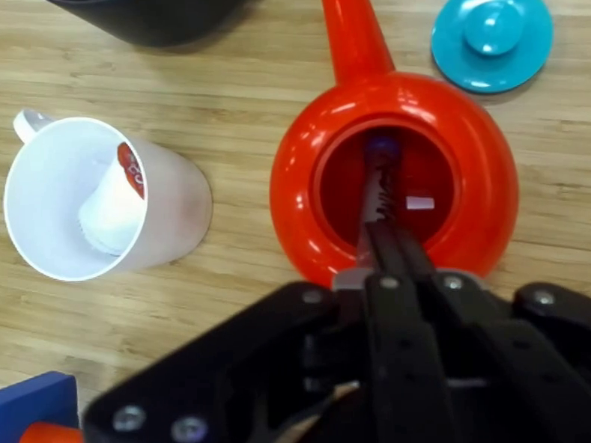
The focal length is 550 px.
[INFO] the white mug seen at [174, 202] tip-to-tip length: 3.8 inches
[INFO] gripper opening for the white mug seen at [174, 202]: 2.7 inches
[INFO] the white cup seen at [112, 211] observed depth: 10.6 inches
[INFO] the white mug seen at [174, 202] ↔ the marker seen at [377, 182] distance: 4.0 inches
